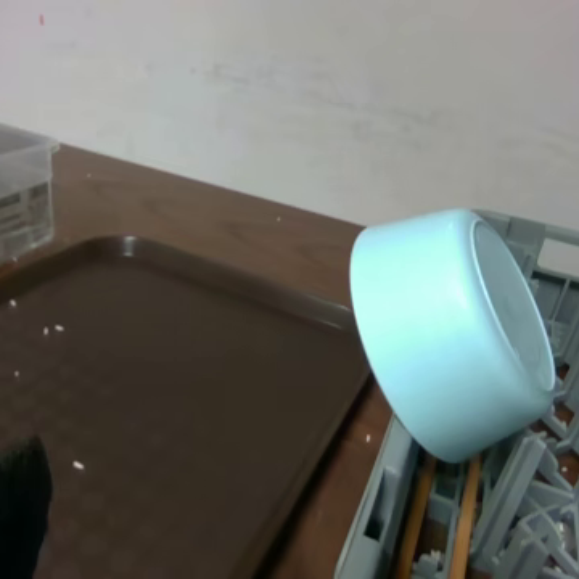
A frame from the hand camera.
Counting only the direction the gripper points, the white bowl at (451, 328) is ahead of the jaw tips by 10 centimeters.
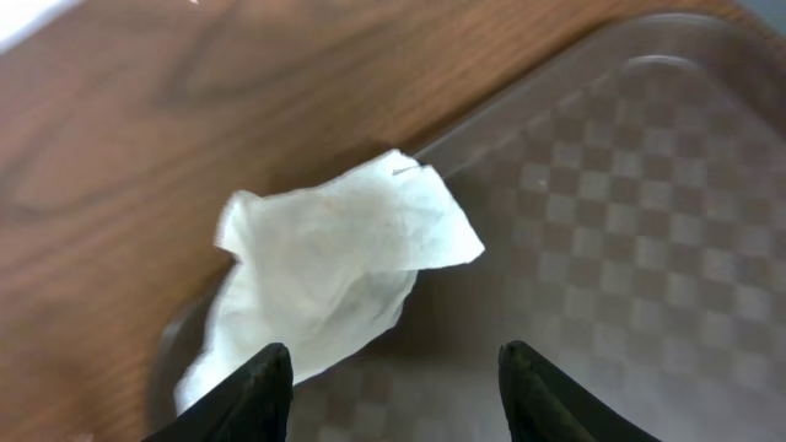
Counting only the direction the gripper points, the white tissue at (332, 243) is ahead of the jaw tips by 6 centimeters.
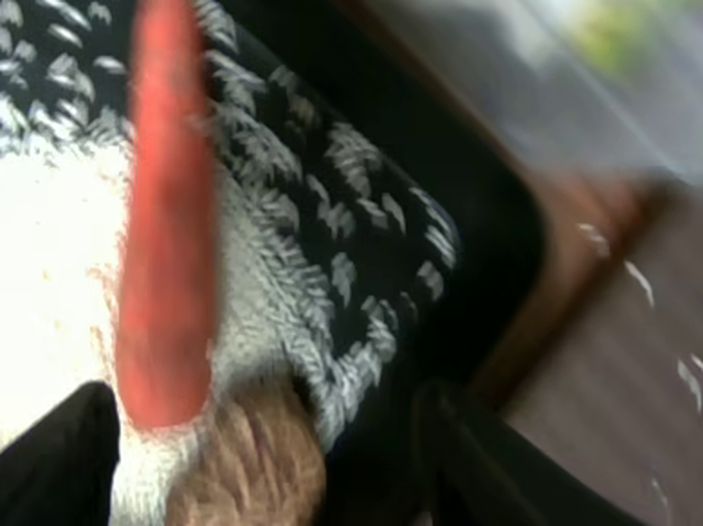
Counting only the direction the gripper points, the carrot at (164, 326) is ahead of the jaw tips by 6 centimeters.
